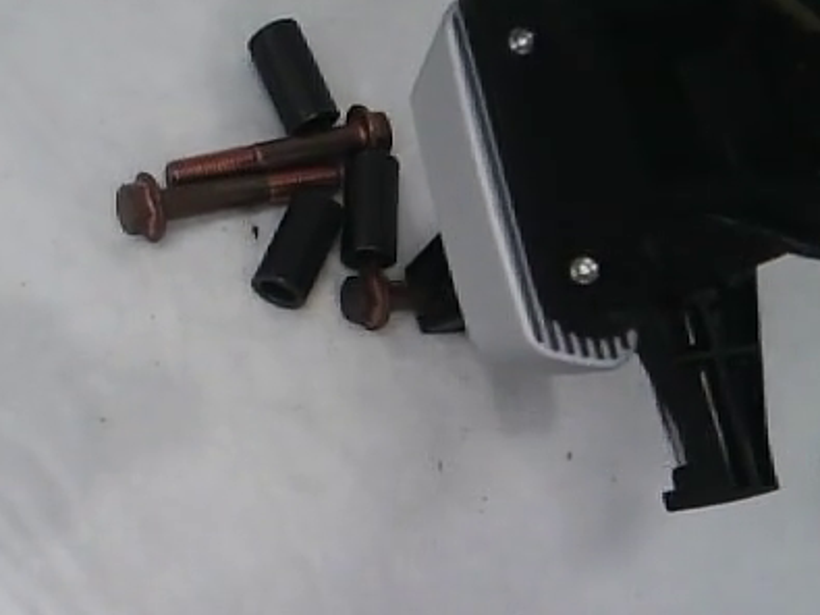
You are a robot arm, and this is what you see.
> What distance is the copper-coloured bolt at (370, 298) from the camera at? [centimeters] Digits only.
31.5
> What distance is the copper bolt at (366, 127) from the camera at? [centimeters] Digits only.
32.6
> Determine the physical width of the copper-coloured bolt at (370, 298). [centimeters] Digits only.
1.9
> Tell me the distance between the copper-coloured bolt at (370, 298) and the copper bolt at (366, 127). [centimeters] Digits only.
5.6
